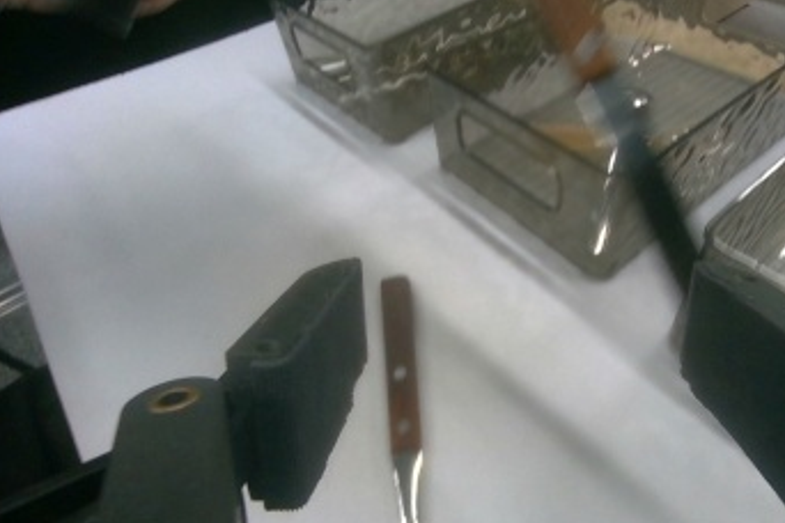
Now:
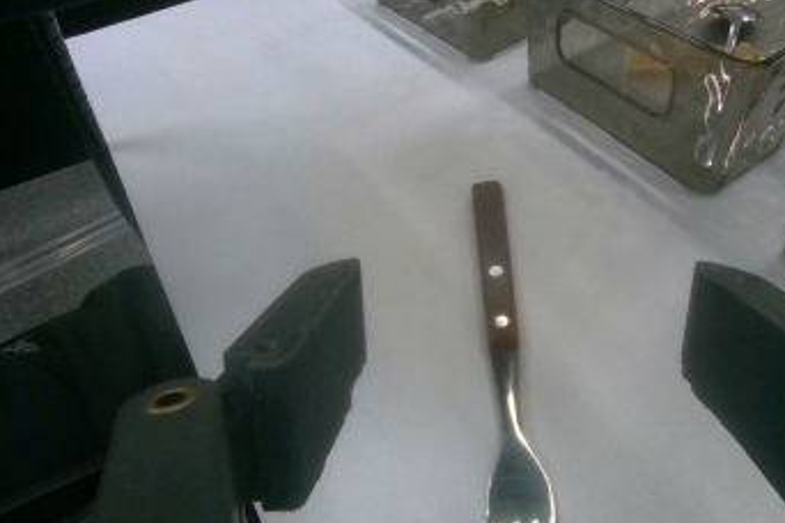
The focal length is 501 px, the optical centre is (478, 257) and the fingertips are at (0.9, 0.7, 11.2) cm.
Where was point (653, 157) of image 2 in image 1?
[553, 241]
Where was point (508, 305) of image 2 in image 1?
[410, 411]
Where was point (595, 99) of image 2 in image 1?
[497, 188]
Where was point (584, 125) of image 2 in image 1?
[490, 209]
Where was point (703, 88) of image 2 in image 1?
[583, 191]
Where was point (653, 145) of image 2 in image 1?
[551, 232]
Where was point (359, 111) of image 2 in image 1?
[274, 200]
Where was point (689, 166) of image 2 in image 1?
[584, 253]
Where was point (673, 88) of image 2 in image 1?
[560, 186]
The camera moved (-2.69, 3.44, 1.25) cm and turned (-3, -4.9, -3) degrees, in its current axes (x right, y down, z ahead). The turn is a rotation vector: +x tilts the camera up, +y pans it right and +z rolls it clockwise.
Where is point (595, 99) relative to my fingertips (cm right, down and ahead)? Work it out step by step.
In image 1: (497, 188)
Lens distortion: small
Without the rotation = (497, 188) rotated by (3, 4.9, 3) degrees = (545, 163)
Disparity in y = 163 - 99 = 64 px
Pixels from centre = 163 - 257 = -94 px
Depth = (focal length * move down - pixels from centre * move ahead) / disparity = (501 * 3.44 - (-94) * 1.25) / 64 = (1723.44 - (-117.5)) / 64 = 1840.94 / 64 = 28.8 cm
Right of the camera = (x - centre x) * depth / focal length = (595 - 478) * 28.8 / 501 = 6.7 cm
Down from the camera = (y - centre y) * depth / focal length = (99 - 257) * 28.8 / 501 = -9.1 cm
Offset = (right, down, depth) - fingertips = (6.7, -9.1, 28.8) - (0.9, 0.7, 11.2) = (5.8, -9.8, 17.6) cm
Between the fingers? no
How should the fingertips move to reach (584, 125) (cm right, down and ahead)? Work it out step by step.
In image 1: (490, 209)
Lens distortion: small
Without the rotation = (490, 209) rotated by (3, 4.9, 3) degrees = (536, 184)
Disparity in y = 184 - 125 = 59 px
Pixels from centre = 184 - 257 = -73 px
Depth = (focal length * move down - pixels from centre * move ahead) / disparity = (501 * 3.44 - (-73) * 1.25) / 59 = (1723.44 - (-91.25)) / 59 = 1814.69 / 59 = 30.8 cm
Right of the camera = (x - centre x) * depth / focal length = (584 - 478) * 30.8 / 501 = 6.5 cm
Down from the camera = (y - centre y) * depth / focal length = (125 - 257) * 30.8 / 501 = -8.1 cm
Offset = (right, down, depth) - fingertips = (6.5, -8.1, 30.8) - (0.9, 0.7, 11.2) = (5.6, -8.8, 19.6) cm
Between the fingers? no
